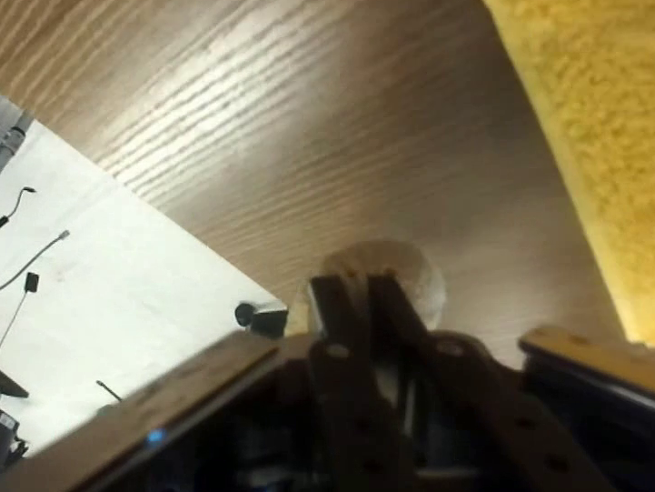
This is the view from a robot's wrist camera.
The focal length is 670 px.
From the lens, the surface at x=201, y=145 is about 21.6cm away.
The camera sees the surface at x=389, y=8 at a depth of 16.2cm.
Going straight from the surface at x=53, y=417 to the surface at x=262, y=165 covers 315.3cm.
